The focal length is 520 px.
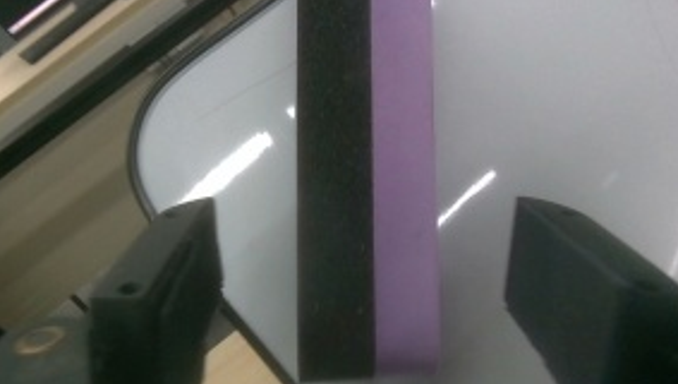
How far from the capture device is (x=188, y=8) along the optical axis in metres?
0.97

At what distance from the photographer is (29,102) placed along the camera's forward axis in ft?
3.50

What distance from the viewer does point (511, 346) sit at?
153 millimetres

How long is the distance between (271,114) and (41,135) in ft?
2.78

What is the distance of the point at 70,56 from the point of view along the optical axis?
1092 mm

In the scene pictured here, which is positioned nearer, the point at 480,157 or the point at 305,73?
the point at 305,73

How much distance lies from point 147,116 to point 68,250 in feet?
4.25

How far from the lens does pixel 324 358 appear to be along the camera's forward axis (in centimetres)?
10.2

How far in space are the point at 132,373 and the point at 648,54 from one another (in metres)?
0.17

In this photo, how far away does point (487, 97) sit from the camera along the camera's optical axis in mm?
160

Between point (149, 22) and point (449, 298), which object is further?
point (149, 22)

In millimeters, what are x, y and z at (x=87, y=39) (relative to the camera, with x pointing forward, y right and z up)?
(1102, -548, 332)

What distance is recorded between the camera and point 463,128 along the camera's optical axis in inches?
6.22

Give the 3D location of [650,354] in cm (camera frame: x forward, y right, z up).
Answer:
(7.1, 4.2, -2.2)

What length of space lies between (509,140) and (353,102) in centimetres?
7.2

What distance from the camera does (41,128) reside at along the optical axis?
0.85m

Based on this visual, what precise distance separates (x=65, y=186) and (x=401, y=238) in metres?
1.27

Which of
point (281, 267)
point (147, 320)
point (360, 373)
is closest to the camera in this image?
point (147, 320)

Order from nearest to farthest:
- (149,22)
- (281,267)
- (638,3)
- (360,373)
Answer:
(360,373), (281,267), (638,3), (149,22)

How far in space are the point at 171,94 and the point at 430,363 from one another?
0.10 metres

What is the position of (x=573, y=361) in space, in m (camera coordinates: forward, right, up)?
(0.082, 0.036, -0.026)

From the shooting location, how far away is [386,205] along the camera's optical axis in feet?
0.34
